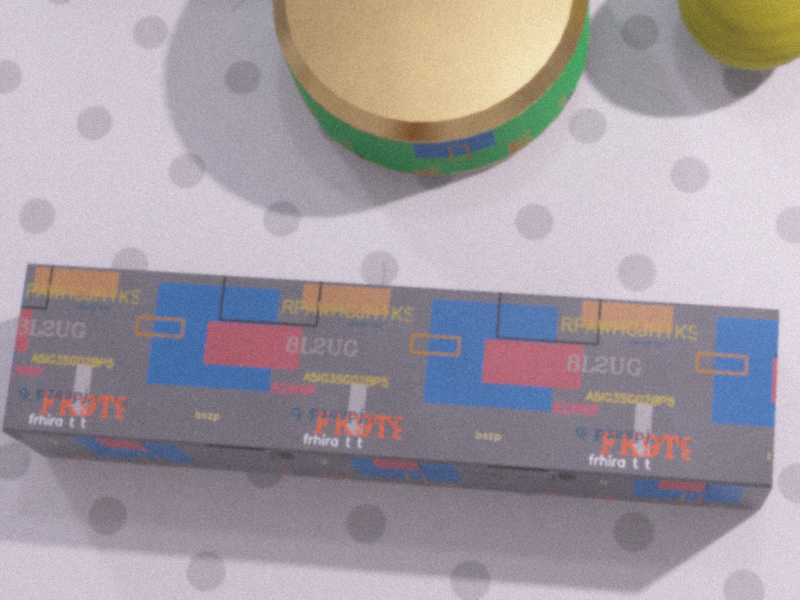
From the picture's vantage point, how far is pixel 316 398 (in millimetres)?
446

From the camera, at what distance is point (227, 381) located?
450mm

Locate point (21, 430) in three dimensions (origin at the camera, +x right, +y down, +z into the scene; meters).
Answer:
(-0.095, 0.033, 0.452)

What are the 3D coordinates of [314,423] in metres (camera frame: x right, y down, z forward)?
(-0.021, 0.031, 0.444)

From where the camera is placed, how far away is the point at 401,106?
1.532 feet

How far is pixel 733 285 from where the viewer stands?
0.481 meters

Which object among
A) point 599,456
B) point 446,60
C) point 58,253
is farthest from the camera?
point 58,253

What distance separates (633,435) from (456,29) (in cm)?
11.8

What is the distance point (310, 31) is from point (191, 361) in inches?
3.71

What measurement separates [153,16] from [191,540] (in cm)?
15.3

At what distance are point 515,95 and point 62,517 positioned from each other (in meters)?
0.166

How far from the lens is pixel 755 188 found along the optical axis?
487 mm

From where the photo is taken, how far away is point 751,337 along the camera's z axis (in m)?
0.438

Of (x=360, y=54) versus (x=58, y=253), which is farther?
(x=58, y=253)

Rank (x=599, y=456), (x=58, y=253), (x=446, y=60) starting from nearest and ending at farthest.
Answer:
1. (x=599, y=456)
2. (x=446, y=60)
3. (x=58, y=253)

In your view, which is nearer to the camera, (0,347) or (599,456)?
(599,456)

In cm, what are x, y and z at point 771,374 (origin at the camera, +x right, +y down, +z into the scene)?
(9.0, 1.8, 43.6)

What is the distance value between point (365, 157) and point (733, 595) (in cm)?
15.3

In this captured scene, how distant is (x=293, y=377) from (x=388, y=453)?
31mm

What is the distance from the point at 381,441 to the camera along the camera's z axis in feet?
1.448

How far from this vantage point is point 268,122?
50.8 centimetres

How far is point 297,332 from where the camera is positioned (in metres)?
0.451

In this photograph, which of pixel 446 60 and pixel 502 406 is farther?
pixel 446 60
